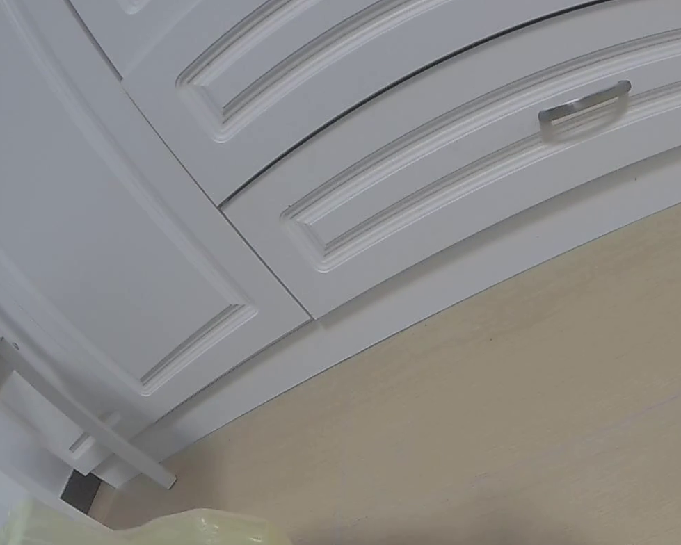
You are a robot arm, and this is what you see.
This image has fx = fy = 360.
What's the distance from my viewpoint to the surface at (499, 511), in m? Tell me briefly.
Around 0.204 m.

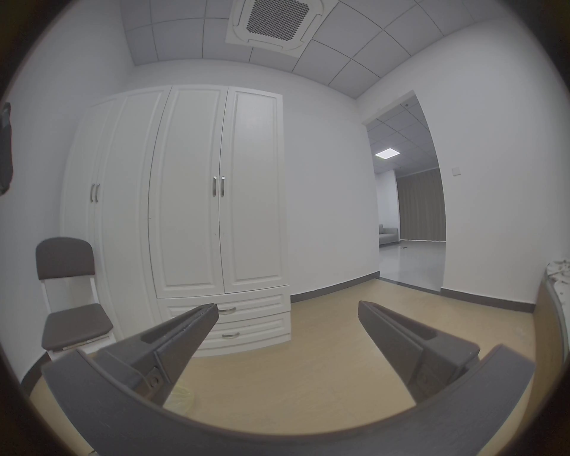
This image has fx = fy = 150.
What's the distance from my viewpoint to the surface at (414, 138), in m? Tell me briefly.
Around 2.809 m.

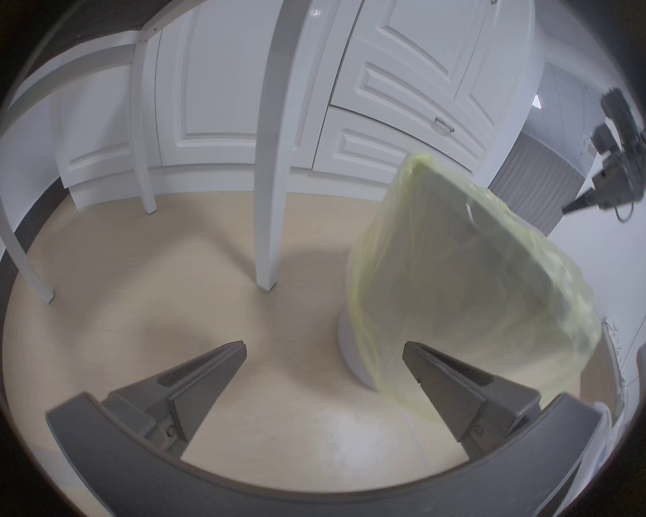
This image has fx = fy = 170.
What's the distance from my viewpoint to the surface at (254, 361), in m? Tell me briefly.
Around 0.196 m.

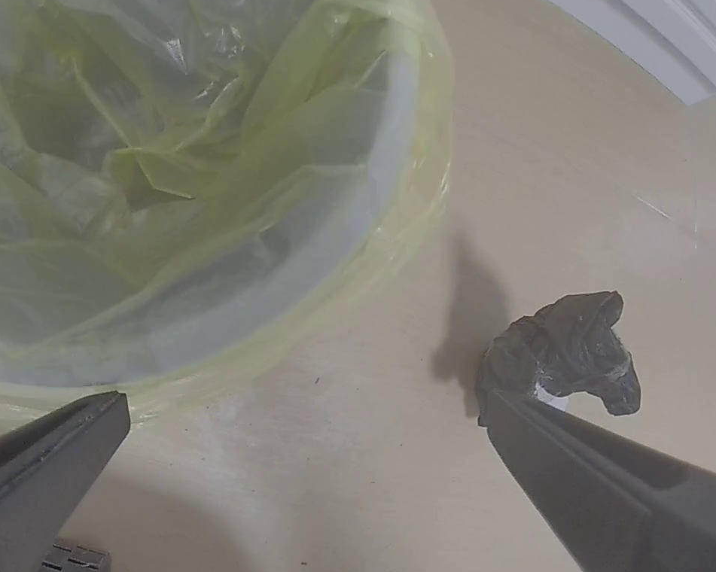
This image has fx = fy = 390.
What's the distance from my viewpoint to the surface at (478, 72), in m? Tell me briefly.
Around 0.420 m.

